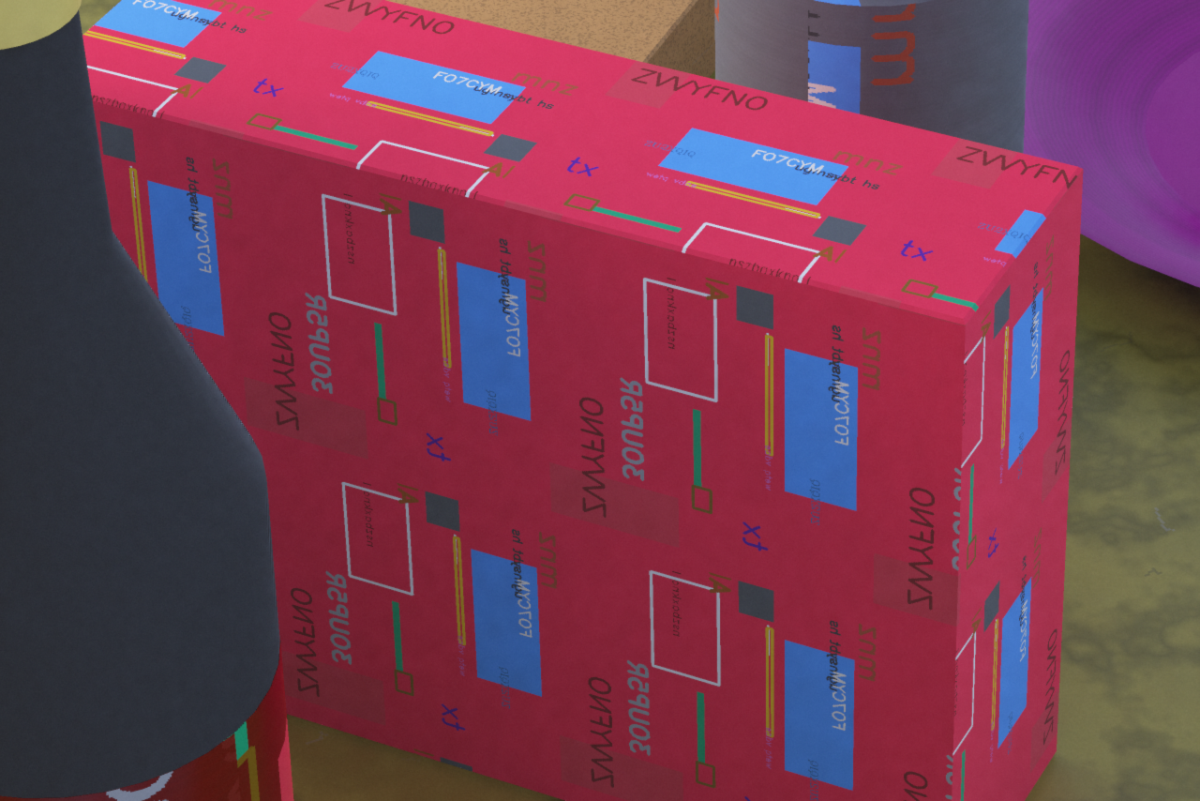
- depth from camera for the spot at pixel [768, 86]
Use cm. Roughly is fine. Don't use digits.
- one hundred five centimetres
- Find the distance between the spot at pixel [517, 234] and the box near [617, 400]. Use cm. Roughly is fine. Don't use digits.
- four centimetres
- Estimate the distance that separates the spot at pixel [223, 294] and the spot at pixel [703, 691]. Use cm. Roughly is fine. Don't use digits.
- thirteen centimetres
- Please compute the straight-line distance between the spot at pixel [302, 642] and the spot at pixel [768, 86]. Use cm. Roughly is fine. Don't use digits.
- seventeen centimetres
